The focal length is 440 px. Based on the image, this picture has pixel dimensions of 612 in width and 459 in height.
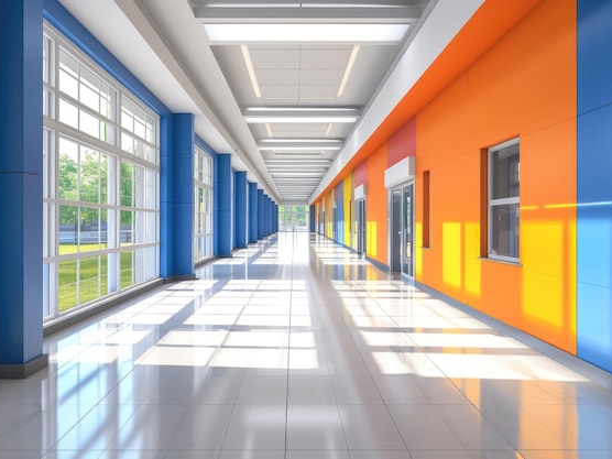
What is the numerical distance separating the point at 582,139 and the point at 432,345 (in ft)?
10.1

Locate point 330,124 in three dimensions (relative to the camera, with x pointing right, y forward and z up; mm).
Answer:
(902, 16297, 3844)

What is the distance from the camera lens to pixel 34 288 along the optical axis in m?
4.81

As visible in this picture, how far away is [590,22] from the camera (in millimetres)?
4694

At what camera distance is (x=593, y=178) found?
15.5ft

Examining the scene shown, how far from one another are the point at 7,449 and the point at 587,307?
5.46 meters

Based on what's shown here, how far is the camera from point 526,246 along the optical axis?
6.16 meters

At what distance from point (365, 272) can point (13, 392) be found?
1144cm

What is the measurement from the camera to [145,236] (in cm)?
1082

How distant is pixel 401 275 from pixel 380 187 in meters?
3.97

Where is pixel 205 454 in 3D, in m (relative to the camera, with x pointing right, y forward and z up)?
(-0.71, 3.10, -1.58)

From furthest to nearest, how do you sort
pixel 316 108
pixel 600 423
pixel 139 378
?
1. pixel 316 108
2. pixel 139 378
3. pixel 600 423

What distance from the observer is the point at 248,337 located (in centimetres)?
627

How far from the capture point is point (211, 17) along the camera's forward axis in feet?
24.0

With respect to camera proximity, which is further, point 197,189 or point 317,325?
point 197,189

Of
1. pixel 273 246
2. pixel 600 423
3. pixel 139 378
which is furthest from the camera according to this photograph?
pixel 273 246

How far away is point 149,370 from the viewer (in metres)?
4.83

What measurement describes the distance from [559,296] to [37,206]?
20.0 feet

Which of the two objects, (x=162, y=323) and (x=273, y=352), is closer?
(x=273, y=352)

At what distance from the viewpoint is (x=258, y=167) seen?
2719 cm

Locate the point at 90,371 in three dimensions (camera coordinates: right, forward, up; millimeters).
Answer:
(-2355, 4776, -1553)

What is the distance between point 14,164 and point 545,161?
6181 millimetres

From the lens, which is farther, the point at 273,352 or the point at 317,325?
the point at 317,325
